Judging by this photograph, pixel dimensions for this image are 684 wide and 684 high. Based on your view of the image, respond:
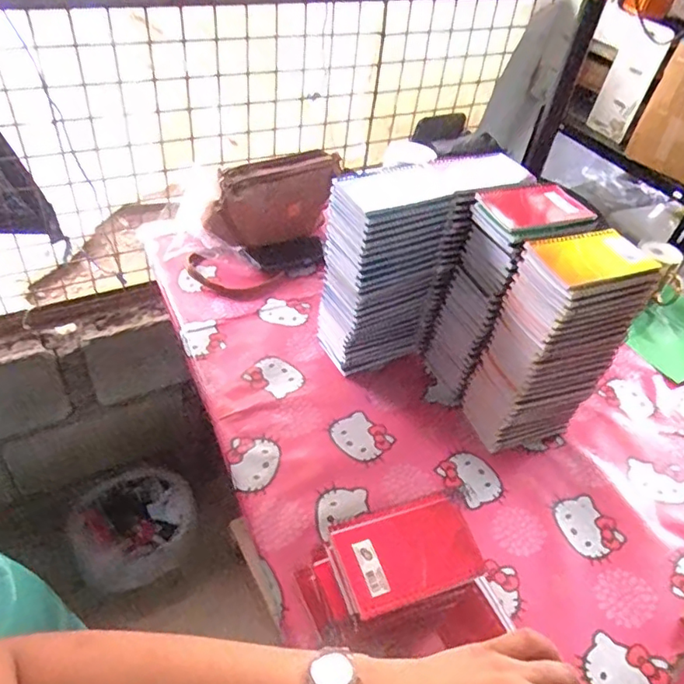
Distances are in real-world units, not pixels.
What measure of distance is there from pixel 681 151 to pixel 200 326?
36.07 inches

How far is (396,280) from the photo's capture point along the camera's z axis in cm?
74.9

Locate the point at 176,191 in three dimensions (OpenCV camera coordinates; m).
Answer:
(-0.329, -0.298, 1.103)

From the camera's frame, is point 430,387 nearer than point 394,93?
Yes

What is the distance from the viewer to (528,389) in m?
0.685

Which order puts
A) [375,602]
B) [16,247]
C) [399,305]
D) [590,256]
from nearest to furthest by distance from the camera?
[375,602] → [590,256] → [399,305] → [16,247]

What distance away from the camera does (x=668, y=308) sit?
1030 millimetres

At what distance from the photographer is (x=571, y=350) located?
0.655 m

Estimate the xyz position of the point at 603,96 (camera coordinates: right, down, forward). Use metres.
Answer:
(0.544, -0.510, 1.156)

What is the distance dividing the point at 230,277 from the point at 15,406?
53.6 cm

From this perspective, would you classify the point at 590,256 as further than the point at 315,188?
No

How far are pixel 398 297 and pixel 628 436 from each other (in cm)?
39.2

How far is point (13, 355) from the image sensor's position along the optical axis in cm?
105.2

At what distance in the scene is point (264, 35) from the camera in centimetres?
97.0

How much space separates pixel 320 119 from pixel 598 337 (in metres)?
0.733

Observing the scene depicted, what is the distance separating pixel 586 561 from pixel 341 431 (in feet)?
1.109

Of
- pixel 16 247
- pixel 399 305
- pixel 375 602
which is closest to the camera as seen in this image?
pixel 375 602

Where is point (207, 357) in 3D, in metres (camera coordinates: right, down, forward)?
(-0.202, 0.024, 0.832)

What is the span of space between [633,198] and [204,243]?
125.8 cm

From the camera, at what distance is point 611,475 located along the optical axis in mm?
750

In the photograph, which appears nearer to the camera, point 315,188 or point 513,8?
point 315,188

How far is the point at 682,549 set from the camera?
0.680 metres

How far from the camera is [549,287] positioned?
1.994 ft
